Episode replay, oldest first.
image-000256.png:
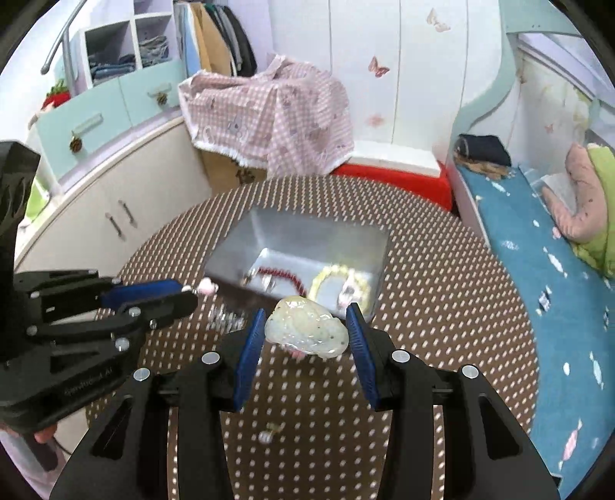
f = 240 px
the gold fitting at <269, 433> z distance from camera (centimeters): 15.2
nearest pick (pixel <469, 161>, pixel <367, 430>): pixel <367, 430>
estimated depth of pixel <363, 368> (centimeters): 7.9
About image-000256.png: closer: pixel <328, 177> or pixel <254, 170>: pixel <328, 177>
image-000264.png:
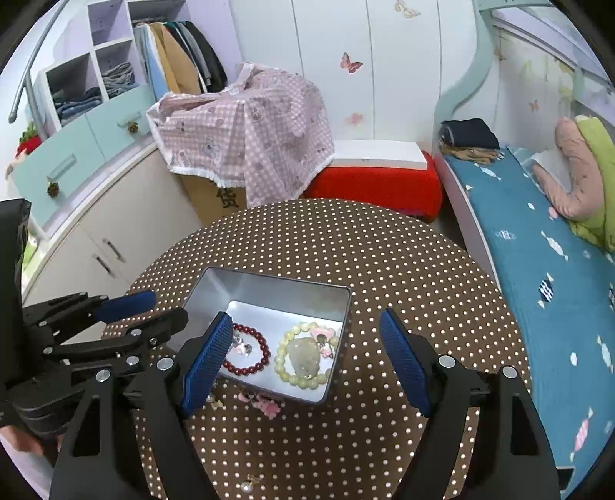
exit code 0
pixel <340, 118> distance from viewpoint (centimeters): 129.0
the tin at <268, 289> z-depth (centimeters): 22.7
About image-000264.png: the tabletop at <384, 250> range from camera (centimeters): 29.8
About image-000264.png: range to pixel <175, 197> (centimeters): 95.8
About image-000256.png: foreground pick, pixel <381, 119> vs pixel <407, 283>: pixel <407, 283>
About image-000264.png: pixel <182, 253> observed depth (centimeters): 36.0
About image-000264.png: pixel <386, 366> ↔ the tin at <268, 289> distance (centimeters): 13.8
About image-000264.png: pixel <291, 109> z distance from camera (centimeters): 92.5
